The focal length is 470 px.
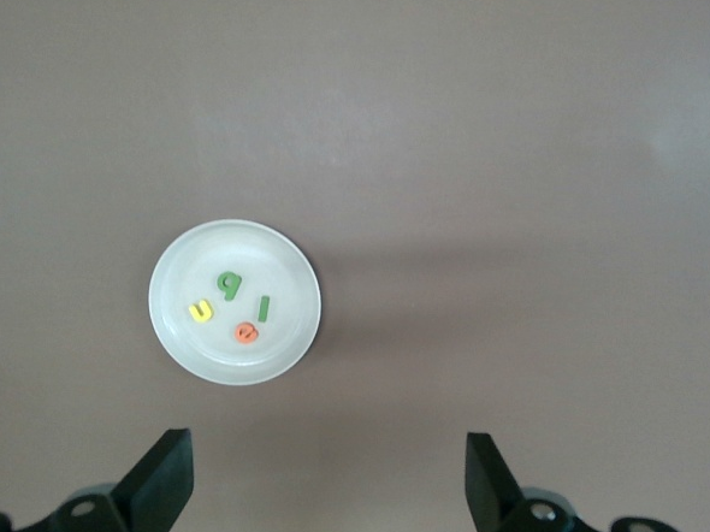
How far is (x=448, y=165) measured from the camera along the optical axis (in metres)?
0.551

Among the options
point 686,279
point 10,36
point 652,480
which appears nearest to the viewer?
point 10,36

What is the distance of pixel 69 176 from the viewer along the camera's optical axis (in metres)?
0.540

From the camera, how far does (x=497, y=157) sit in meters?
0.551

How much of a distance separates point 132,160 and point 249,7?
216 millimetres

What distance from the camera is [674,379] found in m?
0.606

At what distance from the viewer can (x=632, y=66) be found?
0.539m

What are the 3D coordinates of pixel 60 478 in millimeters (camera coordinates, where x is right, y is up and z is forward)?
(-380, -275, 600)

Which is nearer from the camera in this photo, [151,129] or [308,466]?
[151,129]

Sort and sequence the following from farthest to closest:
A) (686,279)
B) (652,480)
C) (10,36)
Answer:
(652,480), (686,279), (10,36)

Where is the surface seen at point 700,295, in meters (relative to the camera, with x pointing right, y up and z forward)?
(0.448, -0.038, 0.588)

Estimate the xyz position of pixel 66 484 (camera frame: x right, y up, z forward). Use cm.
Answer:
(-37.4, -28.4, 60.2)

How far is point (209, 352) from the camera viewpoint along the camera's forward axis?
571mm

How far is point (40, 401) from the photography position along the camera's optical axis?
0.583 meters

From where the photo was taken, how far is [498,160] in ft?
1.811

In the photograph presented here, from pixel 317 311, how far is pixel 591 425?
15.79 inches

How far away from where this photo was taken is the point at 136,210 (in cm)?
54.8

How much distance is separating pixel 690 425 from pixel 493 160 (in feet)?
1.491

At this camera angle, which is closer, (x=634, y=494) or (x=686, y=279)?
(x=686, y=279)

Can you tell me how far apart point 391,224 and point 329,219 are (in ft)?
0.246

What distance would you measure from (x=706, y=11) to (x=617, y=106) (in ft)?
0.467

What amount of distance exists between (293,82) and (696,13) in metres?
0.473

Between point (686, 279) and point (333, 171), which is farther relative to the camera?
point (686, 279)
